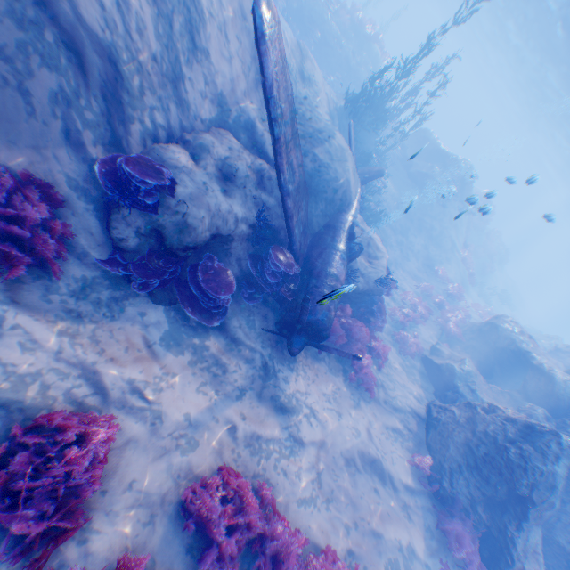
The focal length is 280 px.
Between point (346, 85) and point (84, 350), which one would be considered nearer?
point (84, 350)

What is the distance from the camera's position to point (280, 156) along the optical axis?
6406mm

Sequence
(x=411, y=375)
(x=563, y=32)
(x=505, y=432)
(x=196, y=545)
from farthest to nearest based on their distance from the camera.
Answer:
1. (x=563, y=32)
2. (x=411, y=375)
3. (x=505, y=432)
4. (x=196, y=545)

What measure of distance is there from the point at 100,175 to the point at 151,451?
4837 millimetres

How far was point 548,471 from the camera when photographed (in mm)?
7172

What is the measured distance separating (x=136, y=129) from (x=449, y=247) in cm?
2382

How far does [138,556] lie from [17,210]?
4906 mm

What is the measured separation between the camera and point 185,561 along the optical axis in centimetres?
413

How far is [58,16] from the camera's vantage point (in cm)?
411

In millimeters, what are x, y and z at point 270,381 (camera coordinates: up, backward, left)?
(-2446, -7215, 372)

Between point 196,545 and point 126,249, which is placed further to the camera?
point 126,249

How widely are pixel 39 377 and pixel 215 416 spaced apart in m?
2.98

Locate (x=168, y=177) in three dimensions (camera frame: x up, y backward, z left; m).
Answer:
(2.07, -5.50, 2.24)

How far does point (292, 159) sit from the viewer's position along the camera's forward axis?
24.2ft

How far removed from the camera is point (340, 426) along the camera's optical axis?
8.18 metres

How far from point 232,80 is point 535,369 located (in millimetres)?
15999

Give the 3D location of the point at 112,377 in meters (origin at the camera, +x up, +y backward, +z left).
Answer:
(-1.55, -4.80, 2.90)

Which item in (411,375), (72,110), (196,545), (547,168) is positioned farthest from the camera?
(547,168)

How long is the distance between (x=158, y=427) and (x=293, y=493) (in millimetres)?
3281

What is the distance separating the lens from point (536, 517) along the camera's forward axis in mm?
7535

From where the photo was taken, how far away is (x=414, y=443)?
966 centimetres

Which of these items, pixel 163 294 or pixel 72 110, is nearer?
pixel 72 110

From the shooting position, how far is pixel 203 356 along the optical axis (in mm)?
6188
